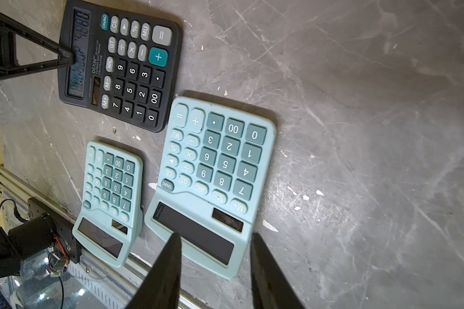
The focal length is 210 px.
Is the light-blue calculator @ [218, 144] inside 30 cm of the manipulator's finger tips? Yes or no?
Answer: yes
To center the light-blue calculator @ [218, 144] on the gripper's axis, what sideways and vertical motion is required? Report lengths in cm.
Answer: right by 0.7 cm; down by 2.5 cm
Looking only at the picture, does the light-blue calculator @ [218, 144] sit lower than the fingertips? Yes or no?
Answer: no
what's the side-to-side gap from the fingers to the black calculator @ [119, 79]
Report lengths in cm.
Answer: left by 11.8 cm
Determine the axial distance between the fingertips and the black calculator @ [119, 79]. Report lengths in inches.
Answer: 7.8 in
